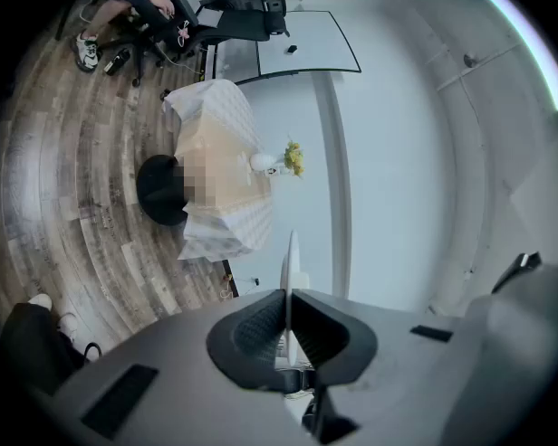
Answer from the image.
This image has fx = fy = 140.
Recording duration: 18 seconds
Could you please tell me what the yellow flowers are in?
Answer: A white vase
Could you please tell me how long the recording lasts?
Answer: 18 seconds
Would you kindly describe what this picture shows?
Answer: A sideways wide-angle view from a gripper shows a room with a cloth-covered table, yellow flowers, a dark round stool, pale walls and parts of seated people.
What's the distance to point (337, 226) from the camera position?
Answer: Looks like 1236mm.
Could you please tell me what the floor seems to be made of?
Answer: Wood or wood-look planks
